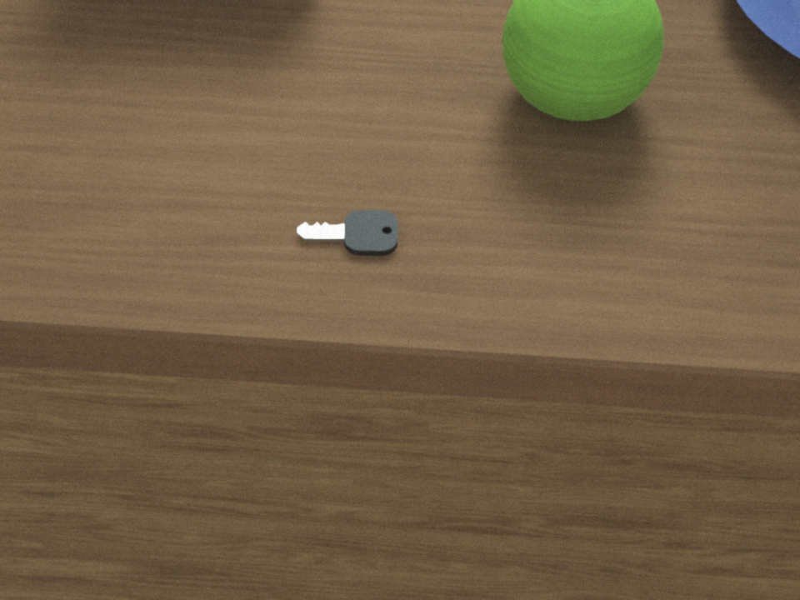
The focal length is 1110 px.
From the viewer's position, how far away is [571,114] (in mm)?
468

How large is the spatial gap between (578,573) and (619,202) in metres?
0.830

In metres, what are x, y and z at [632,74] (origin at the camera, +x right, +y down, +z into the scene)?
(0.095, -0.092, 0.454)

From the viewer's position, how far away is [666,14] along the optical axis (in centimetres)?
53.8

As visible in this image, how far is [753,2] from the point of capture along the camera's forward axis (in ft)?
1.704

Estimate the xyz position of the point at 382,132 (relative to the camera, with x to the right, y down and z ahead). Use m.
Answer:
(-0.008, -0.073, 0.485)

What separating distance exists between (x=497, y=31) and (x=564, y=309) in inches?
6.53

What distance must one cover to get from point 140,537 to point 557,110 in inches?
35.62

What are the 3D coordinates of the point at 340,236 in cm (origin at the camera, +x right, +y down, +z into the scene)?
(-2.4, -2.5, 44.4)

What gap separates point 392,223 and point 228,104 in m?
0.102

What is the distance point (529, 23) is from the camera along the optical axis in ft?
1.489

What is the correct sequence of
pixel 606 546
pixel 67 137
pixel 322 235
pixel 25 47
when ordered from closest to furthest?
pixel 322 235 < pixel 67 137 < pixel 25 47 < pixel 606 546

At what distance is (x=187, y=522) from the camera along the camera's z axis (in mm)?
1240

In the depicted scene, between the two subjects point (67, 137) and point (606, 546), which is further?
point (606, 546)

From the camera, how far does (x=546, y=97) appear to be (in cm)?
46.4

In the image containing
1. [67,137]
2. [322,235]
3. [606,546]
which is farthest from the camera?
[606,546]

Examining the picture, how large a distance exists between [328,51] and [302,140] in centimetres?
5.9

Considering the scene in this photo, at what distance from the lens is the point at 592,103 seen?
1.507ft

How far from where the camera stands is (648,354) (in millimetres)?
416

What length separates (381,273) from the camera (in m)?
0.437

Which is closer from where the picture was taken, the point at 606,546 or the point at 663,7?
the point at 663,7

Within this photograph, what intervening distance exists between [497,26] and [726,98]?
4.41 inches
